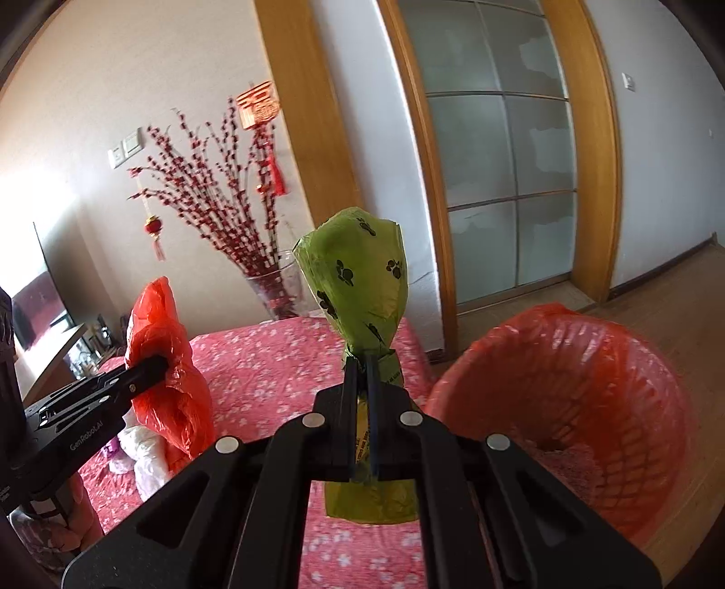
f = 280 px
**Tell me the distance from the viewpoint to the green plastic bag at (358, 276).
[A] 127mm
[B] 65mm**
[A] 127mm

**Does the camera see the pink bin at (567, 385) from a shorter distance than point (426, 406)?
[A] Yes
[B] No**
[B] No

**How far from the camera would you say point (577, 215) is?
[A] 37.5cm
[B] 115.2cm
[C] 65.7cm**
[B] 115.2cm

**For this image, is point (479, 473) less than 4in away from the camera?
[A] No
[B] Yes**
[B] Yes

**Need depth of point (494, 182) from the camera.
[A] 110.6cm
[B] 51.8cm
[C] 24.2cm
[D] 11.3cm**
[A] 110.6cm

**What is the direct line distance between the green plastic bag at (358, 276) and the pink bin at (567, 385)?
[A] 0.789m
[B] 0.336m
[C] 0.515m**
[B] 0.336m

